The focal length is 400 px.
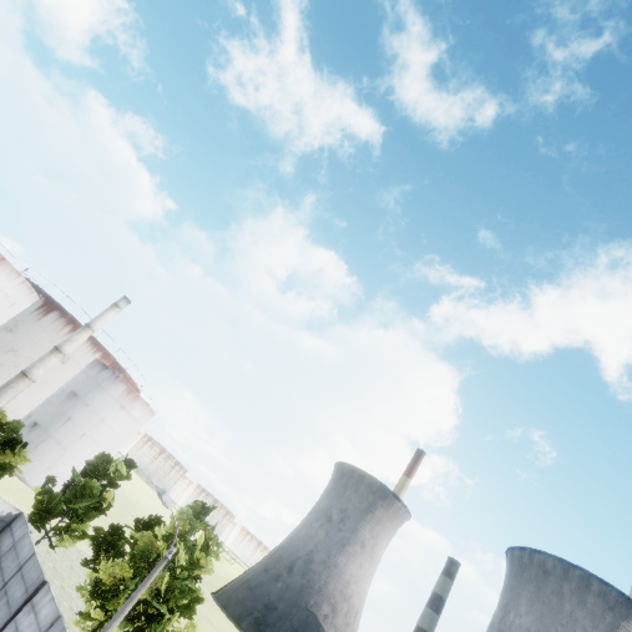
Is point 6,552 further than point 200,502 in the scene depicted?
Yes

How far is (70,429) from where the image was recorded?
54466 millimetres

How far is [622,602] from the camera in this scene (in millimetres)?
67025

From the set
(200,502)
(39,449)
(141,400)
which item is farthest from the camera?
(141,400)

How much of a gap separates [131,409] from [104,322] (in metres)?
13.6

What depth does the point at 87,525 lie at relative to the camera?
27.6 m

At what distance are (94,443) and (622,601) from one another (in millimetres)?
89311

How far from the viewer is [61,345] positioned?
53.4 meters

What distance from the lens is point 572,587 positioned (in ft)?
228

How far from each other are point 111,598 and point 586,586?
83005 millimetres

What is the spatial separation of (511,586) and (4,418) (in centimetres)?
8869

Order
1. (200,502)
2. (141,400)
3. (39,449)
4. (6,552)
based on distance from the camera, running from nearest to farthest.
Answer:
1. (200,502)
2. (6,552)
3. (39,449)
4. (141,400)

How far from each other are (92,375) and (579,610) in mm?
88373

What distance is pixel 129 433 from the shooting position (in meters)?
60.3

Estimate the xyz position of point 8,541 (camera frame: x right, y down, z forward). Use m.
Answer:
(-19.21, 14.11, 24.30)

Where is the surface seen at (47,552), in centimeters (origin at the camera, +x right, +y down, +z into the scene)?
(-2508, 2220, 3645)

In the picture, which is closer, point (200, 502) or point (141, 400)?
point (200, 502)

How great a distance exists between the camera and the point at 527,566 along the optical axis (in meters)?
75.6

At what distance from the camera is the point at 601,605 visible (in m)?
67.2

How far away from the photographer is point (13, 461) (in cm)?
2724

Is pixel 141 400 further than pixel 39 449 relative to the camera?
Yes

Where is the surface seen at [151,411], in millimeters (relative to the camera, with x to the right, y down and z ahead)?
(-26237, 15414, 62644)

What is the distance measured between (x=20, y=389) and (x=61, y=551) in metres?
21.6
